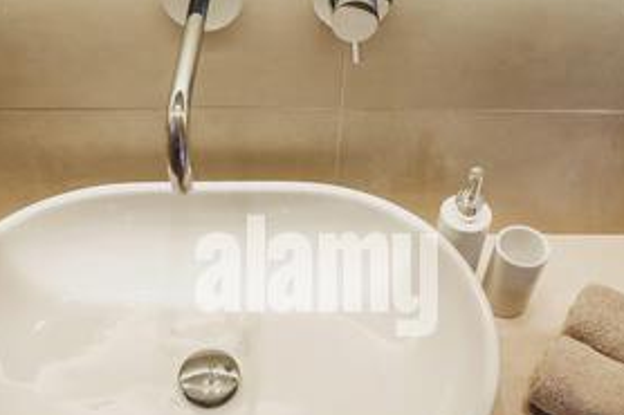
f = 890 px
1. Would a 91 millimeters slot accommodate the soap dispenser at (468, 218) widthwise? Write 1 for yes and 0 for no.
1
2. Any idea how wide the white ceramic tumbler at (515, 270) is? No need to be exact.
58 millimeters.
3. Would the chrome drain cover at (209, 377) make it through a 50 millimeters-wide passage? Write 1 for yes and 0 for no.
0
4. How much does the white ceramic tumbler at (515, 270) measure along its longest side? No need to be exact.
104 millimeters.
